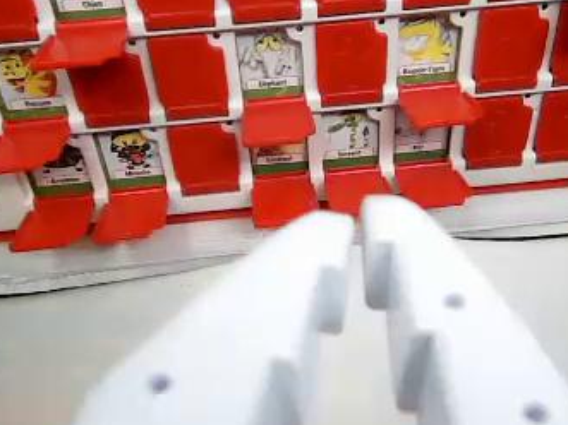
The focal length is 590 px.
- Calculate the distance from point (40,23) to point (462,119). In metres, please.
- About 0.157 metres.
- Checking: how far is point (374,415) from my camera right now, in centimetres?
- About 28.6 centimetres.
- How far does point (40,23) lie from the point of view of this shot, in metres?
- About 0.209 metres.
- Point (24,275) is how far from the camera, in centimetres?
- About 27.9 centimetres.
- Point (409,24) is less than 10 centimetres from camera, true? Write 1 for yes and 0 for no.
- 0
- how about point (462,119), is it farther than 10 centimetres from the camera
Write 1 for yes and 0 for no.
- 1
